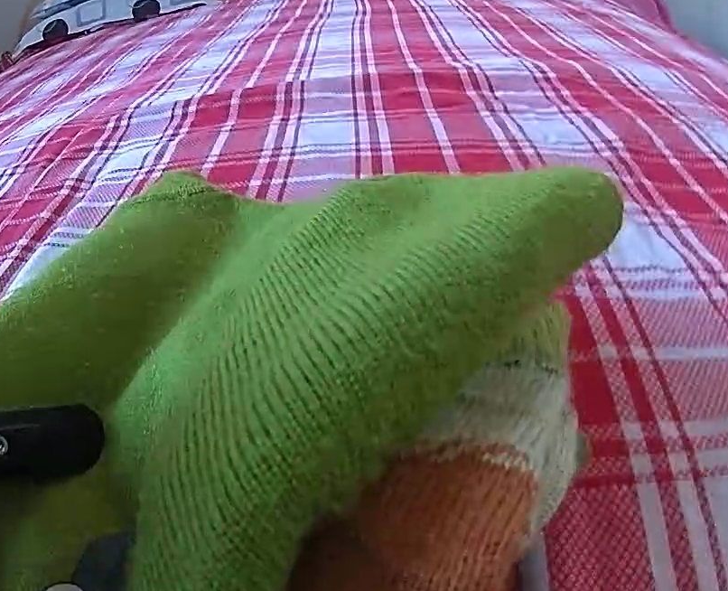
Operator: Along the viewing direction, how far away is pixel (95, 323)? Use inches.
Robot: That's 5.9 in.
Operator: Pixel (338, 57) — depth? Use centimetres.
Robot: Looks like 58.9 cm.
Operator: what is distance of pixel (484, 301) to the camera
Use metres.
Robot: About 0.081 m.
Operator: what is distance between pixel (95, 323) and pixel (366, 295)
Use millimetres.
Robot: Just about 105 mm.
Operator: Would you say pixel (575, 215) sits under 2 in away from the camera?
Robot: no
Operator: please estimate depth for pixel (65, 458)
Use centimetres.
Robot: 11.5 cm, roughly.
